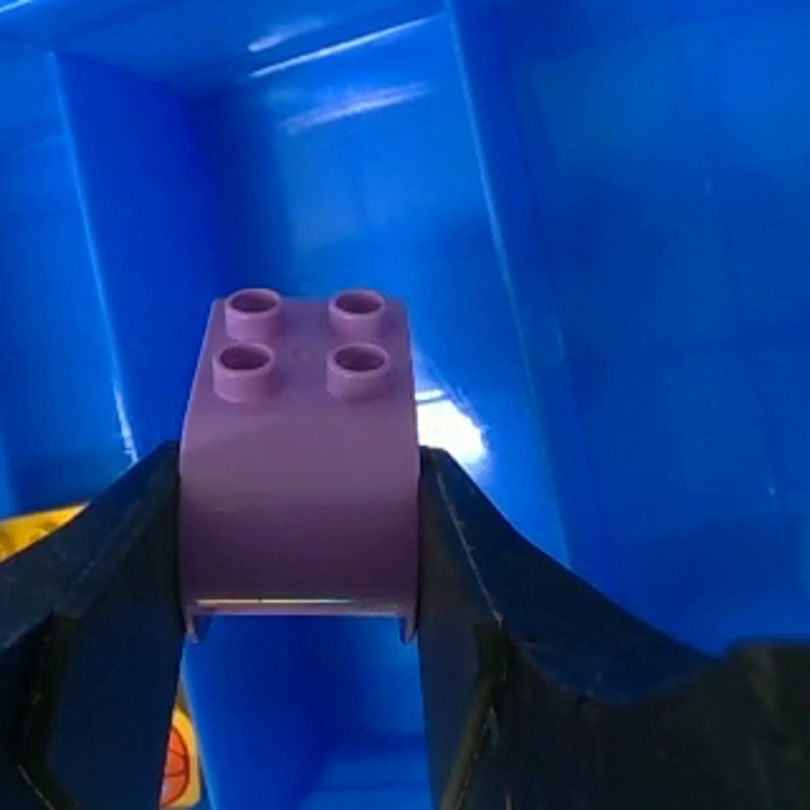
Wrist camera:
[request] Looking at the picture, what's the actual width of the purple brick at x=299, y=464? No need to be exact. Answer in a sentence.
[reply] Width-wise, the purple brick at x=299, y=464 comes in at 3 centimetres.
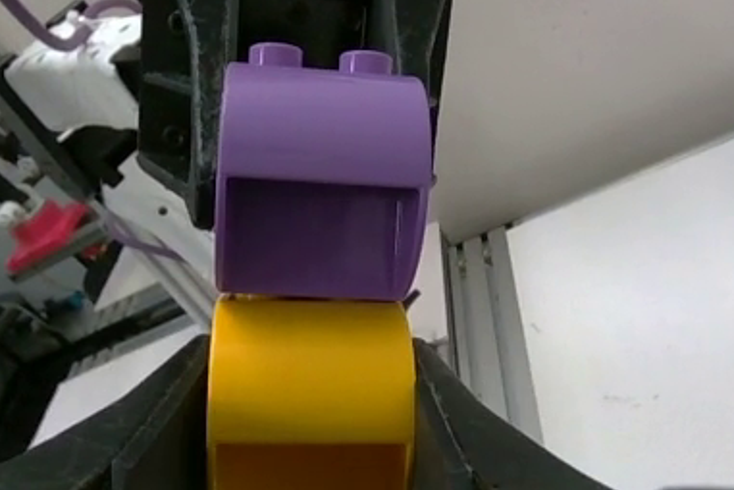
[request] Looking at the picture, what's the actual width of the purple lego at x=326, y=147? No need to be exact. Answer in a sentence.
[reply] Width-wise, the purple lego at x=326, y=147 comes in at 3 centimetres.
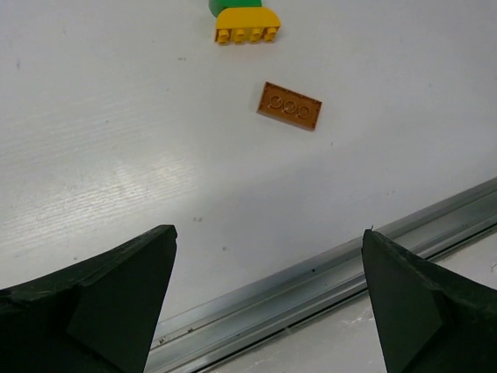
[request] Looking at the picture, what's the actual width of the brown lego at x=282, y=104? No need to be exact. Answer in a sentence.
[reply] Width-wise, the brown lego at x=282, y=104 comes in at 3 centimetres.
